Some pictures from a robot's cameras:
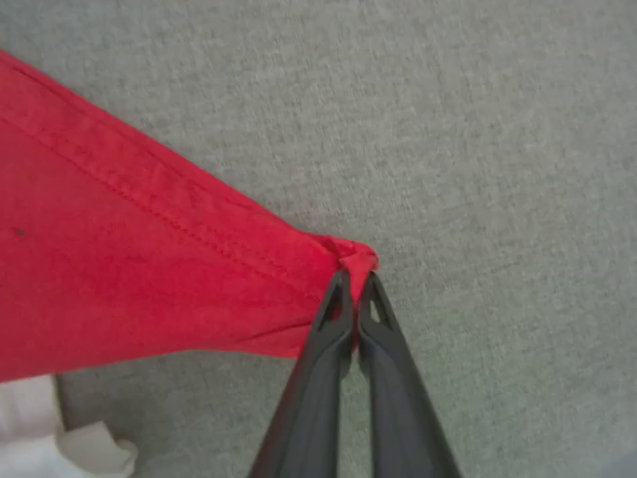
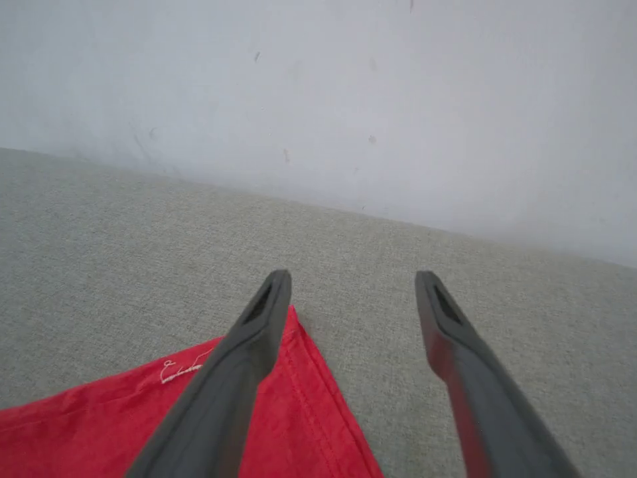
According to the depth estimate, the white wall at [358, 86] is 39.3 centimeters from the camera.
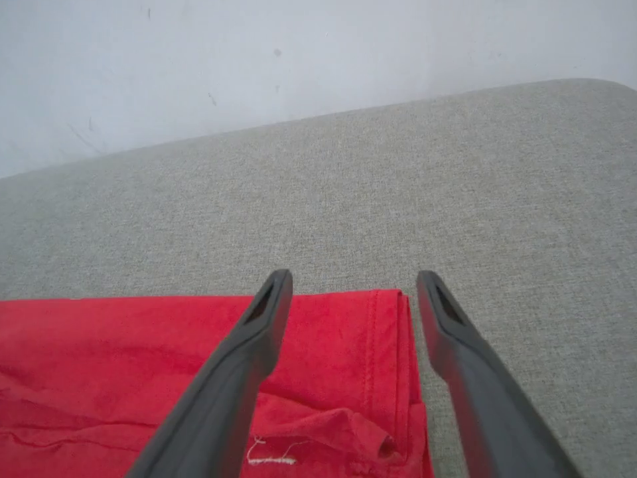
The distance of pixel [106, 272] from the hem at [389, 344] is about 24.0 centimeters.
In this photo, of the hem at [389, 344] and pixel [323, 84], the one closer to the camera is the hem at [389, 344].
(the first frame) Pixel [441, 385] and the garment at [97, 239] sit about 13.0 centimeters from each other.
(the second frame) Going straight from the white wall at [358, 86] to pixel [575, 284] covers 32.2 centimeters.
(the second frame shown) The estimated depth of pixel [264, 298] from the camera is 9.5 centimeters.
